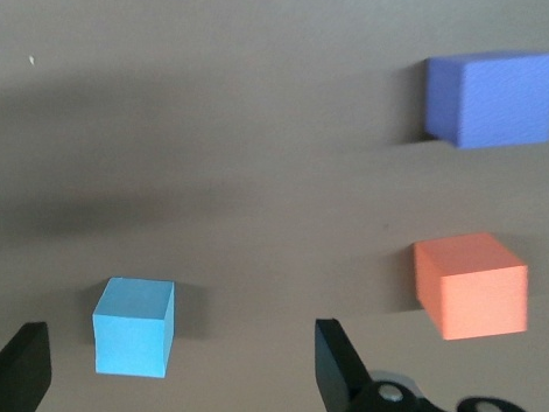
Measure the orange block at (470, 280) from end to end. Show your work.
True size: about 8.4 cm
Edges: (466, 235), (477, 336)
Apparent size = sqrt((477 - 466)^2 + (336 - 235)^2) = 102 px
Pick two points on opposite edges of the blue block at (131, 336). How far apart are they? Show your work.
True size: about 8.3 cm
Edges: (129, 375), (136, 279)
Apparent size = sqrt((136 - 129)^2 + (375 - 279)^2) = 96 px
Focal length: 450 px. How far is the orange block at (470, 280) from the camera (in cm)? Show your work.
Distance from the camera = focal length * true size / apparent size = 450 * 8.4 / 102 = 37.1 cm
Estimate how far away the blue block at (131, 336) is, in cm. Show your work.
Distance from the camera = focal length * true size / apparent size = 450 * 8.3 / 96 = 38.9 cm
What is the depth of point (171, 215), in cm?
41.5
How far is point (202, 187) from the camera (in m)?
0.406
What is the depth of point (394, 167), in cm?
38.8
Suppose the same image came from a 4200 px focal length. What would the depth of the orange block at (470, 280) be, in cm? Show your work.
Distance from the camera = focal length * true size / apparent size = 4200 * 8.4 / 102 = 345.9 cm
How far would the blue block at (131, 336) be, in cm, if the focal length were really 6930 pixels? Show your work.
Distance from the camera = focal length * true size / apparent size = 6930 * 8.3 / 96 = 599.2 cm
